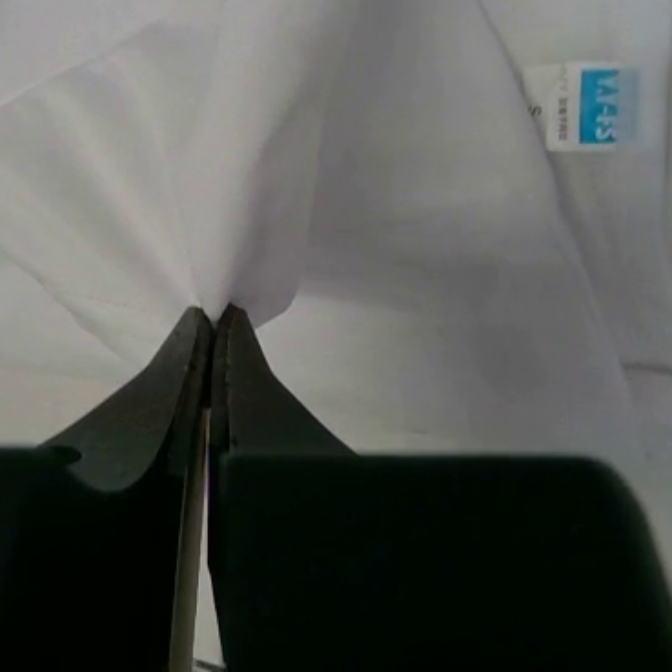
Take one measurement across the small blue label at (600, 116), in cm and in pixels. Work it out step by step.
True size ≈ 2.2 cm
Edge pixels: (600, 68), (600, 144)
Size in pixels = 144 - 68 = 76 px
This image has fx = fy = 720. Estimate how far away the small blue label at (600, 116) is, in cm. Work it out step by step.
Depth = focal length * true size / size in pixels = 720 * 2.2 / 76 = 20.8 cm
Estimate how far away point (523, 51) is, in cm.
20.5
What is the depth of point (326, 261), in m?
0.253
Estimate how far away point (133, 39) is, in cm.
25.2
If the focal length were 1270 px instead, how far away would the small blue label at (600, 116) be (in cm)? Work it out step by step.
Depth = focal length * true size / size in pixels = 1270 * 2.2 / 76 = 36.8 cm
